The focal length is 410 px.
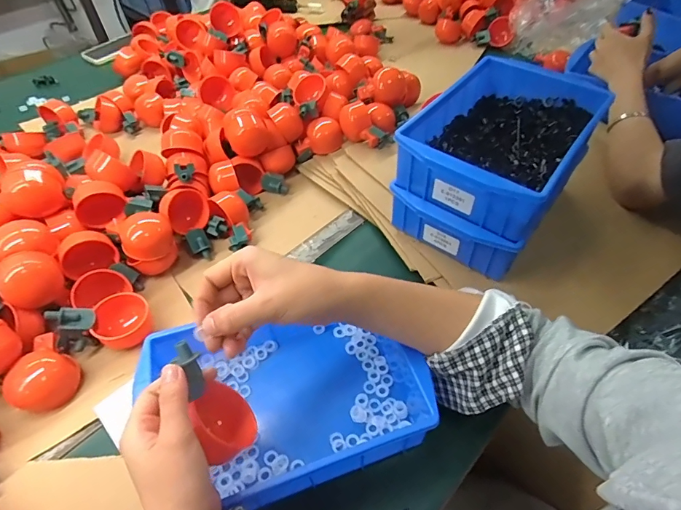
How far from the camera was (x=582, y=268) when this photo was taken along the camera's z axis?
59.3 centimetres

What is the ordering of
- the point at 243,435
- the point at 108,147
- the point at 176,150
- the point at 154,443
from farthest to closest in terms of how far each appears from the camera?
1. the point at 108,147
2. the point at 176,150
3. the point at 243,435
4. the point at 154,443

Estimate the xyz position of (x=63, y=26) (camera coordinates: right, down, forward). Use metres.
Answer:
(-1.432, -1.183, 2.193)

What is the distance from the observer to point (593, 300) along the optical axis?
1.957 ft

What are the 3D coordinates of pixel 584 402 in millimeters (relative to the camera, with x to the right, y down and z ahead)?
(180, 109, 291)

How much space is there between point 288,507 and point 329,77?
0.684m

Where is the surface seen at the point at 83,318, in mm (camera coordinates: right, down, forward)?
(-292, 72, 475)

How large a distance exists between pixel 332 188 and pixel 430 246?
0.205 meters

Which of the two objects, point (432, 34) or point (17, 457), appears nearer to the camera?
point (17, 457)

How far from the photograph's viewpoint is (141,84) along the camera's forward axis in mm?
876

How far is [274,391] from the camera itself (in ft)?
1.449

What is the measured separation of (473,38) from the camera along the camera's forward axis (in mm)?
1042

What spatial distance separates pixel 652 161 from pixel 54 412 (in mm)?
818

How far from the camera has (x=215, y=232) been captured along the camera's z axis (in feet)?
1.980

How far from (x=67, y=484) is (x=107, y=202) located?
33.6 centimetres

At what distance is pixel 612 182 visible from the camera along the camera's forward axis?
603mm

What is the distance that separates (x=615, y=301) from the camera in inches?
22.84

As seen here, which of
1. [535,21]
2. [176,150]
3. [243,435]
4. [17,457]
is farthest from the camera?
[535,21]

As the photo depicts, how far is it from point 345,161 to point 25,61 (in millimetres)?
2013

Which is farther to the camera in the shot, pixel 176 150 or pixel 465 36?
pixel 465 36

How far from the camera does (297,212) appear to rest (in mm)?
647

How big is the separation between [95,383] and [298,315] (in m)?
0.312

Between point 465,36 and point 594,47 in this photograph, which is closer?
point 594,47
